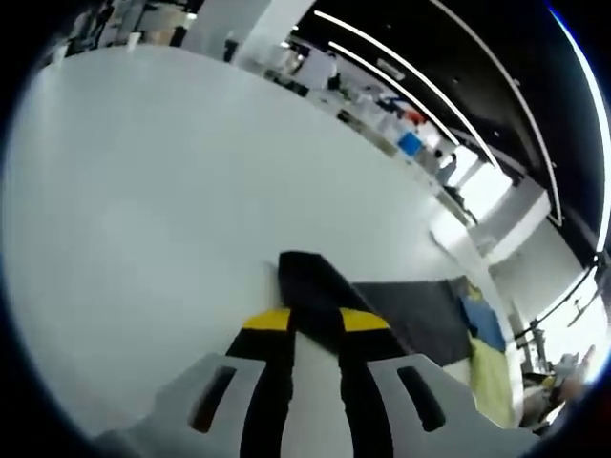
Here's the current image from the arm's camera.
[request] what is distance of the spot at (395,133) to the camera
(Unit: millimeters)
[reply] 2044 millimeters
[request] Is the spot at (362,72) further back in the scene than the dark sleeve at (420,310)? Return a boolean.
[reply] true
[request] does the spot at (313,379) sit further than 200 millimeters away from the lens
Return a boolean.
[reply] false
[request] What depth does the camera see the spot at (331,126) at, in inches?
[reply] 25.1 inches
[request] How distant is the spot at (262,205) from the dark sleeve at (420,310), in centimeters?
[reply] 21.3 centimeters
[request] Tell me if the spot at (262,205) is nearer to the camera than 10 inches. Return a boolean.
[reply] true
